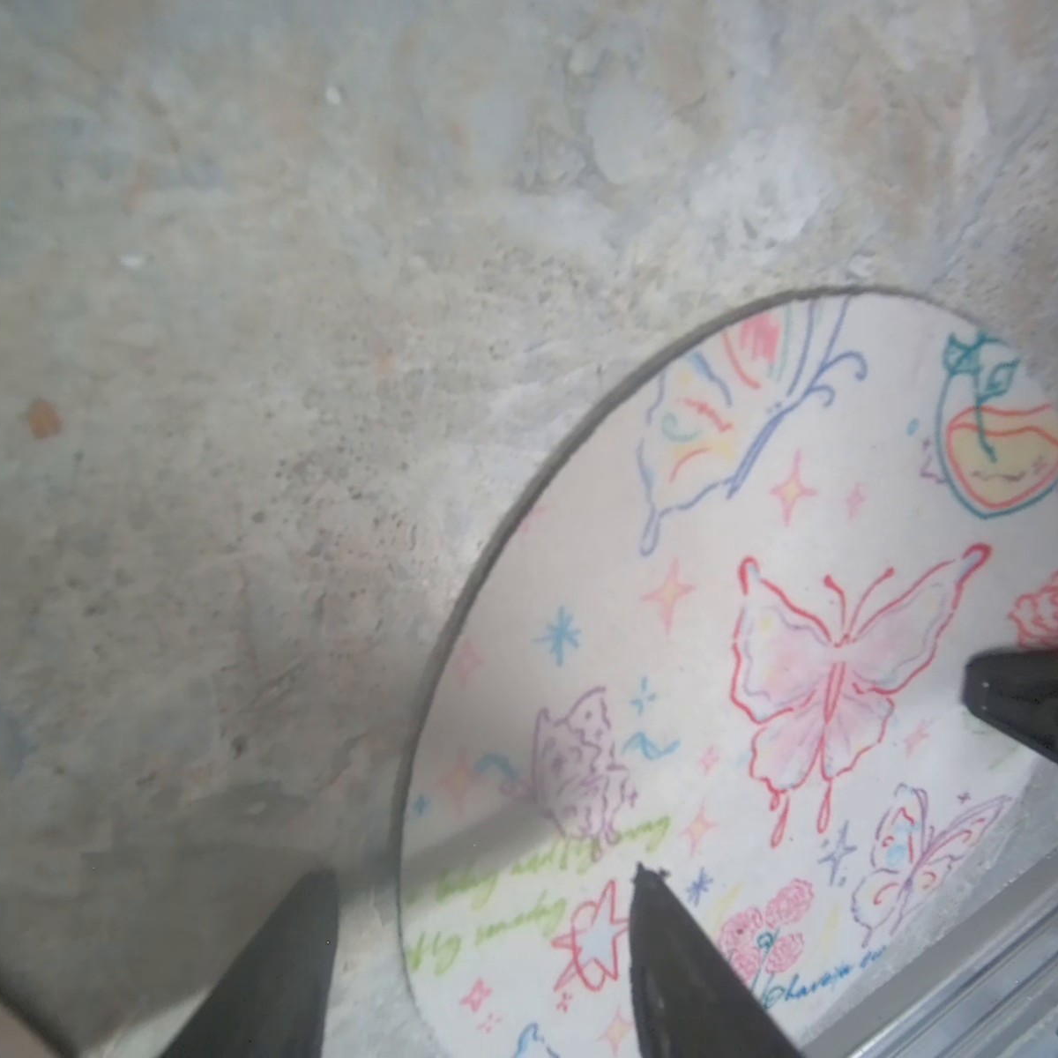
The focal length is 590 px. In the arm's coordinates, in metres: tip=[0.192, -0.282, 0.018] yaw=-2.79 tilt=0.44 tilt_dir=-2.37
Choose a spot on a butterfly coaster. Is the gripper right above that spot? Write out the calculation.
Butterfly coaster: pixel (807, 642)
Spot straight below the gripper: (473, 840)
Error right in the picture ≈ 0.073 m
Error up in the picture ≈ 0.022 m
Picture right, in the arm's axes = (cos(yaw), sin(yaw)) = (cos(-2.79), sin(-2.79)) = (-0.939, -0.344)
Picture up, in the arm's axes = (-sin(yaw), cos(yaw)) = (0.344, -0.939)
Move = error right × picture right + error up × picture up = 0.073 × (-0.939, -0.344) + 0.022 × (0.344, -0.939) = (-0.061, -0.046) m
New position = tip + move = (0.192, -0.282) + (-0.061, -0.046) = (0.131, -0.328) m
Distance to move = √((-0.061)² + (-0.046)²) = 0.076 m
Lined up (within 0.02 m)? 0.076 ≥ 0.02, so no
